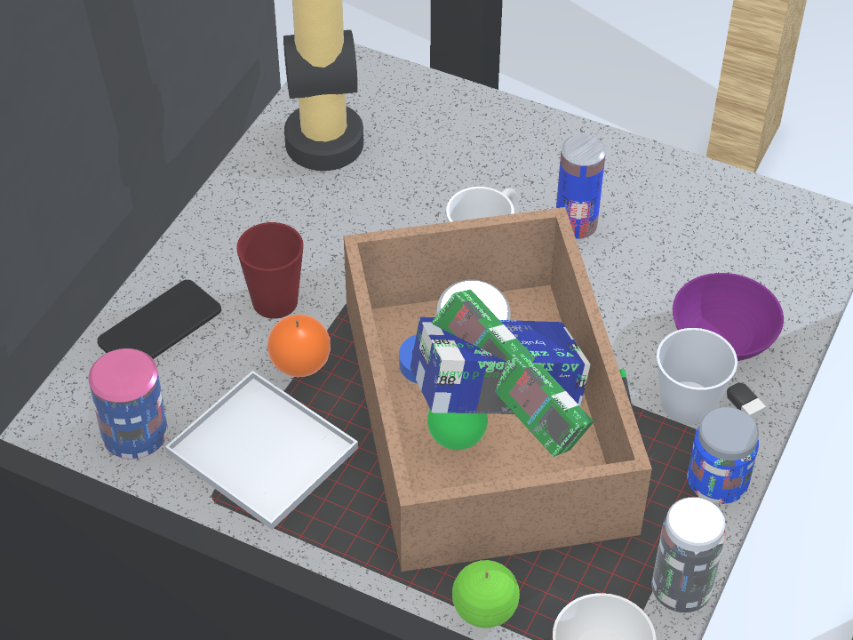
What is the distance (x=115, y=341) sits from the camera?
2.026 m

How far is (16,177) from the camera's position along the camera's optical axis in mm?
1958

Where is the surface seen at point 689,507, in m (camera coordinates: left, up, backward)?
(-0.262, -0.186, -1.731)

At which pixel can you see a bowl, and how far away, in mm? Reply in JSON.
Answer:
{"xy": [730, 311], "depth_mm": 2065}

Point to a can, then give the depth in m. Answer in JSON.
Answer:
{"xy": [581, 182], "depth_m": 2.070}

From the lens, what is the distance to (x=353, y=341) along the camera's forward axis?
6.688ft

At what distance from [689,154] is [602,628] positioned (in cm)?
72.4

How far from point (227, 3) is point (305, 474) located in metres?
0.713

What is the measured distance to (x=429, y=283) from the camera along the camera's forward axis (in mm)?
2052

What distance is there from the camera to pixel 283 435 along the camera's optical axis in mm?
1944

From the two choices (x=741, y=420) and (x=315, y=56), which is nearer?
(x=741, y=420)

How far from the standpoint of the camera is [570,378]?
6.163 feet

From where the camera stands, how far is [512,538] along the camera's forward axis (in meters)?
1.822

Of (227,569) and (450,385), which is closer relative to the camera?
(227,569)

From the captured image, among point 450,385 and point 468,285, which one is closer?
point 450,385

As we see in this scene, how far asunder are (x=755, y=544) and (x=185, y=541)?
186.4 cm

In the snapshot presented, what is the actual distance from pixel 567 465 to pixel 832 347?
54.47 inches

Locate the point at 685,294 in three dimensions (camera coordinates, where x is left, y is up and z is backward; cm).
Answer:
(-30.5, 3.0, -204.7)

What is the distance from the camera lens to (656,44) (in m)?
3.720
